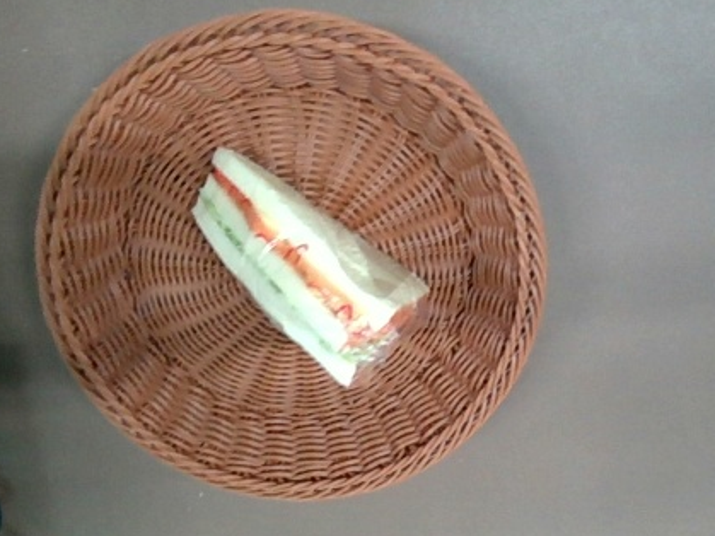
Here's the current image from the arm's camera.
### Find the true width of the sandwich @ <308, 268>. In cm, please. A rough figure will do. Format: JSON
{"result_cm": 6}

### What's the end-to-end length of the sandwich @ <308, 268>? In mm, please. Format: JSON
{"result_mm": 142}

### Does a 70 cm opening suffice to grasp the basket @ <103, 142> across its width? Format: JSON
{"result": true}

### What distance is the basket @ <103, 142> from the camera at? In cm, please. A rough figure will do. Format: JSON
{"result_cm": 36}

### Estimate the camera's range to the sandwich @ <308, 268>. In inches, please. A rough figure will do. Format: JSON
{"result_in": 14}

